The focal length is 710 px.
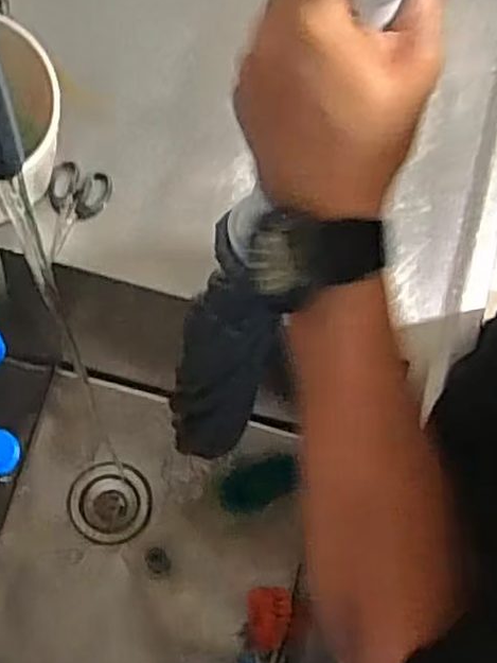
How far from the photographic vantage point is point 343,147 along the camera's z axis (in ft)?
1.11

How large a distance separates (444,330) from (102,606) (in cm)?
59.1

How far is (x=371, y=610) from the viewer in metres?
0.32

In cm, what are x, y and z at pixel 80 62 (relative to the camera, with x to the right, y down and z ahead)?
(-18.0, -27.6, 79.4)

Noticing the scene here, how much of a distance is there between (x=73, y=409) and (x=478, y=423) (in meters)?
0.62

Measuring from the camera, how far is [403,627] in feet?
1.03

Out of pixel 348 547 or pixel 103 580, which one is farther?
pixel 103 580

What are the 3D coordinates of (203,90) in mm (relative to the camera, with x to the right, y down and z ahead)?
(-50, -244, 795)

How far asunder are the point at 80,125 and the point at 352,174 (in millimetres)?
495

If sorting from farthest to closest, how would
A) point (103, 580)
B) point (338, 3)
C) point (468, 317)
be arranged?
point (103, 580) > point (468, 317) > point (338, 3)

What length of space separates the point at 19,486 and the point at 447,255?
613mm

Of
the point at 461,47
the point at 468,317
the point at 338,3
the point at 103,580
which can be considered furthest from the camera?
the point at 103,580

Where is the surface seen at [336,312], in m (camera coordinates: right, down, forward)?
(0.041, -0.007, 0.349)

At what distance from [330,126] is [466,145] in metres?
0.53

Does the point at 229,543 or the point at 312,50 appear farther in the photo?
the point at 229,543

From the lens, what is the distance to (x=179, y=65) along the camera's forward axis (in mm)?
808

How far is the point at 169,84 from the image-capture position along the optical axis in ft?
2.62

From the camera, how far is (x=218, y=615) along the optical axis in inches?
36.42

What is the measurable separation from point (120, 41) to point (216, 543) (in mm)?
623

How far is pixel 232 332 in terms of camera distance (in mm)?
555

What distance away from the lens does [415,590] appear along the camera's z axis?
322 millimetres

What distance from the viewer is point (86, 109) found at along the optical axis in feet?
2.53

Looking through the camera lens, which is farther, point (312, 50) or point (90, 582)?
point (90, 582)
